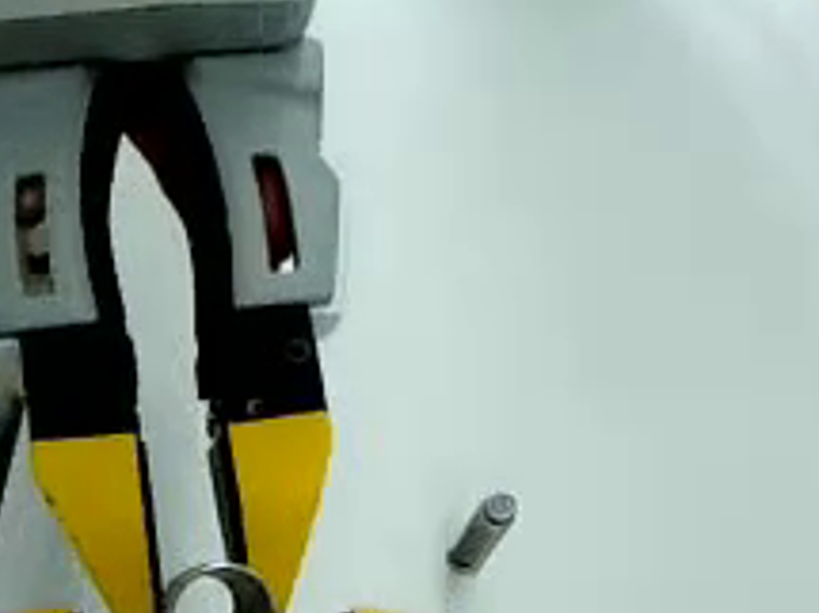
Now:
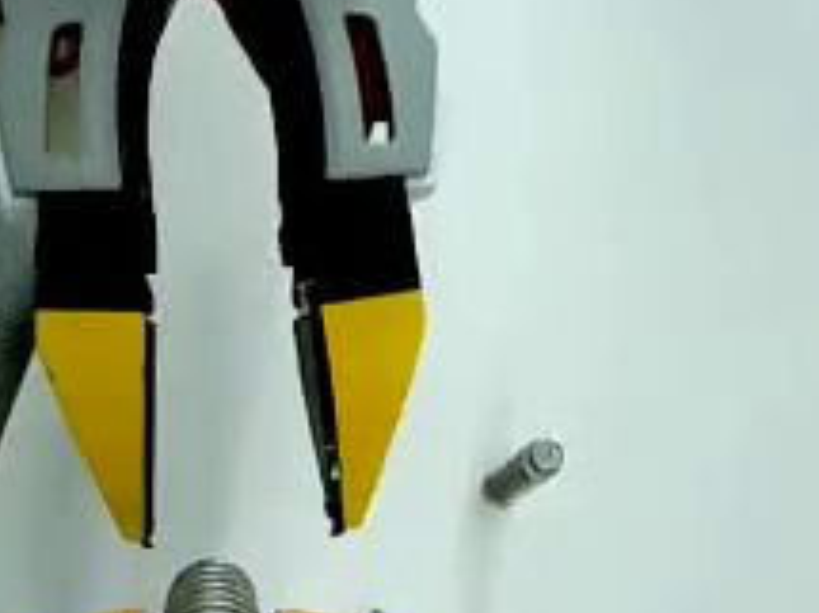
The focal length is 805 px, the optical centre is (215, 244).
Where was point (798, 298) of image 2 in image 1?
[706, 339]
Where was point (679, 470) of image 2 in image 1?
[629, 509]
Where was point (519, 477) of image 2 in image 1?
[481, 537]
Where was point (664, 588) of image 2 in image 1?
out of view
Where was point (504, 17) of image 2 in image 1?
[390, 148]
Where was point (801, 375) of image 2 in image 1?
[724, 403]
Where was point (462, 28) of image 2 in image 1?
[354, 164]
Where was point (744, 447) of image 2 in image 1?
[685, 477]
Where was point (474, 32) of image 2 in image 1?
[364, 165]
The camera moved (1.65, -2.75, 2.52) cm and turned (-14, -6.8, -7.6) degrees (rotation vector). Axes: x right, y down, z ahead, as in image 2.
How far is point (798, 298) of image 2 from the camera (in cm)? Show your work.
Match in image 1: (706, 339)
Lens distortion: too large to triangulate
Depth by eye: about 33.8 cm
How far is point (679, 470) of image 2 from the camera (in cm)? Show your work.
Match in image 1: (629, 509)
Lens distortion: too large to triangulate
Depth by eye: about 30.3 cm
